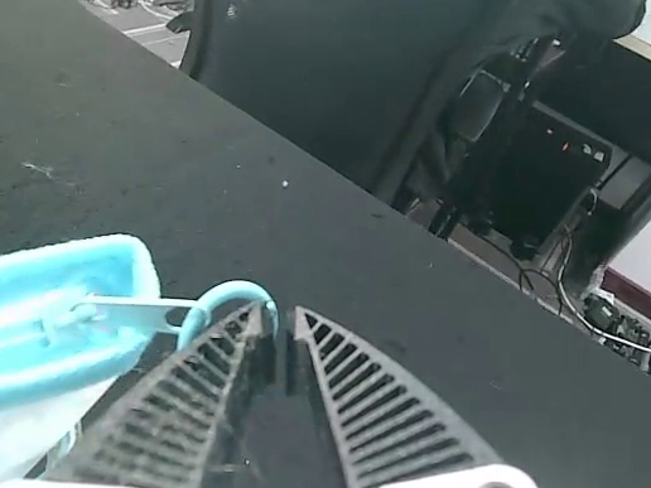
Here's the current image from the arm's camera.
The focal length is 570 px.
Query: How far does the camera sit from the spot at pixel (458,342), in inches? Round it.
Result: 15 in
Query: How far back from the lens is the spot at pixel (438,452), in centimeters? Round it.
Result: 9 cm
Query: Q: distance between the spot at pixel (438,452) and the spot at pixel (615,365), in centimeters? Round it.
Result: 36 cm
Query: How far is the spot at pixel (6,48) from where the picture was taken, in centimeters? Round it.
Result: 46 cm
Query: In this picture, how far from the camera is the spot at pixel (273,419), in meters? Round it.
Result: 0.31 m
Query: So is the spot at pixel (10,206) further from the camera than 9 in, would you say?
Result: Yes
